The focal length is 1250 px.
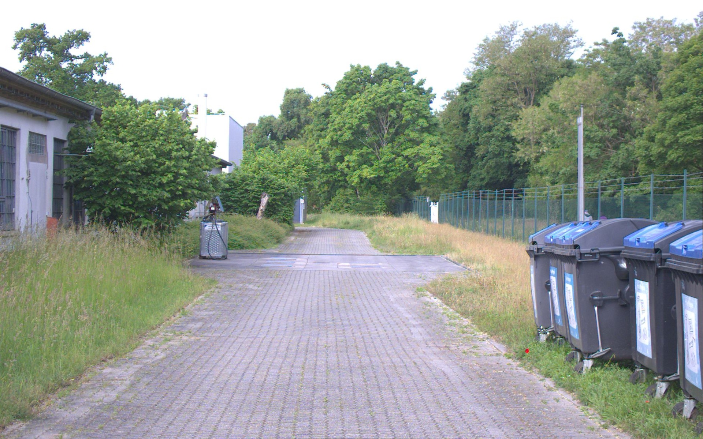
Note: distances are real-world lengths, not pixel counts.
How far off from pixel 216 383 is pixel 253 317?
7.48 metres

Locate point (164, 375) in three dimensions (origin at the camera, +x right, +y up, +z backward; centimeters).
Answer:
(-176, -152, -1196)

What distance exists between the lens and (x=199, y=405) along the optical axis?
10163mm

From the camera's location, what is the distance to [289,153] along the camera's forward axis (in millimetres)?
76282

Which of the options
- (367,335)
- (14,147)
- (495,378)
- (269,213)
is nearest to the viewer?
(495,378)

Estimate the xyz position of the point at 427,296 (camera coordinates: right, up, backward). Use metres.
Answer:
(1.54, -1.59, -24.58)

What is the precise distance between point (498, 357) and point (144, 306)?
5858 mm

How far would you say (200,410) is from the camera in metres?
9.98

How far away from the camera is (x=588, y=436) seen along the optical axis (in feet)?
29.3

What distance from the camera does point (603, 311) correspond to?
11.0 m

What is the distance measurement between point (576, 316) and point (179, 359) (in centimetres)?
421

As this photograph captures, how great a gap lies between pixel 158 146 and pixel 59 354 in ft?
66.1

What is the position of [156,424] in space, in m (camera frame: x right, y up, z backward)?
(-1.42, -1.53, -9.21)

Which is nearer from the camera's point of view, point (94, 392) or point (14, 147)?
point (94, 392)

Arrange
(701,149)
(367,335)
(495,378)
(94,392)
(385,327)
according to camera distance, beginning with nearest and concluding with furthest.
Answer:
(94,392), (495,378), (367,335), (385,327), (701,149)

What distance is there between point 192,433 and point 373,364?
4348 millimetres

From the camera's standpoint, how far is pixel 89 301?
15823 mm

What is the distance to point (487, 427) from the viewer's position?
924cm

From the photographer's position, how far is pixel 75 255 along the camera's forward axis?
52.9 feet

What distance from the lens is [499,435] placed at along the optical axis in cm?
895

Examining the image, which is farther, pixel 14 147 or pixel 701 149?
pixel 701 149

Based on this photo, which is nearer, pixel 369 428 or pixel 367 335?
pixel 369 428

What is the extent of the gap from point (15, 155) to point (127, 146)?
3.67m
